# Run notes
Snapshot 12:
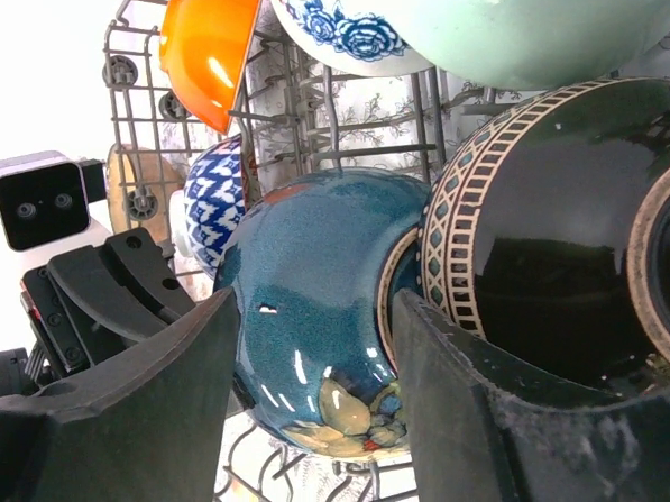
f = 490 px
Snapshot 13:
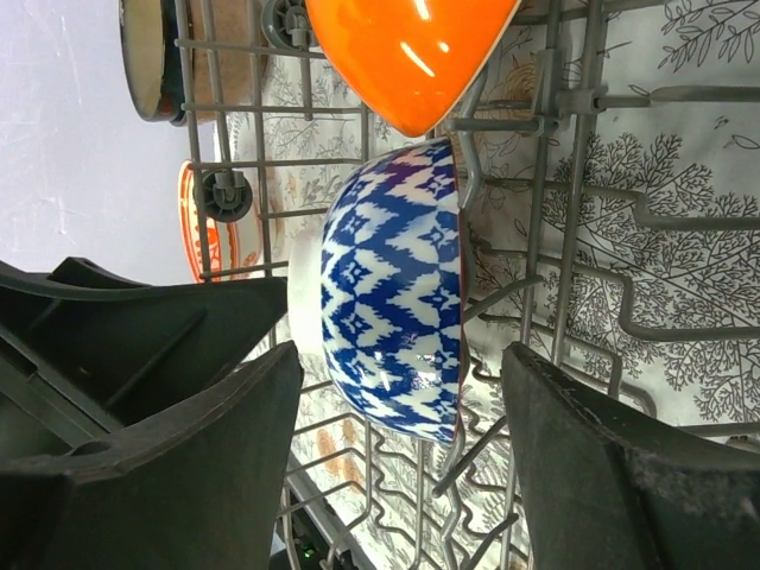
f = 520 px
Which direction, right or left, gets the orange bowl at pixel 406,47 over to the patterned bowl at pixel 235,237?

left

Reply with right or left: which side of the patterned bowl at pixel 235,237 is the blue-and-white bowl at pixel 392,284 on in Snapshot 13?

right

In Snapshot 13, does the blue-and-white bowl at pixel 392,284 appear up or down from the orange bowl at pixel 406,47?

down

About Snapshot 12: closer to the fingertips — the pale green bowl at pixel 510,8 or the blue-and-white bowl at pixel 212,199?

pale green bowl

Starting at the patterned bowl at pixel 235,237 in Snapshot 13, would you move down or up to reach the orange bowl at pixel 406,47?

up

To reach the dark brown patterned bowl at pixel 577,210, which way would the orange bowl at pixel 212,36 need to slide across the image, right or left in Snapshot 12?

right

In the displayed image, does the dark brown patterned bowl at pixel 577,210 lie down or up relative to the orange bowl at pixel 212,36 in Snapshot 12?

down

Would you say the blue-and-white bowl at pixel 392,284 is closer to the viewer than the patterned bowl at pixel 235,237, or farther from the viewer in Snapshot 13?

closer

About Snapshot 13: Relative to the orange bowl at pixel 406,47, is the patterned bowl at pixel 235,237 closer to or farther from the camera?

farther

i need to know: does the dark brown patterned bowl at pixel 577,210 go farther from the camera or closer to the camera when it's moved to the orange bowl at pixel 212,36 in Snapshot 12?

farther

